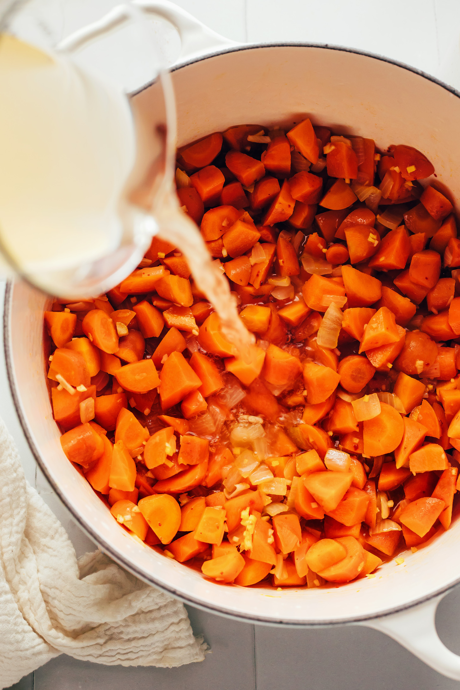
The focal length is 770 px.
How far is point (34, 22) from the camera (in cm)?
28.6
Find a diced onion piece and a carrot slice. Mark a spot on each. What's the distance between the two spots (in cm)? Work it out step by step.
Diced onion piece: at (330, 327), depth ≈ 38.9 cm
Carrot slice: at (383, 432), depth ≈ 37.3 cm
Offset in the image plane ≈ 5.6 cm
Depth offset = 38.9 - 37.3 = 1.6 cm
Total distance = √(offset in the image plane² + depth offset²) = √(5.6² + 1.6²) = 5.8 cm
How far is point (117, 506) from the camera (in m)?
0.356
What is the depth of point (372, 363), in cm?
38.5
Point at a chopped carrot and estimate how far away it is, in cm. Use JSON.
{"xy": [176, 380], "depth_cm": 36.9}
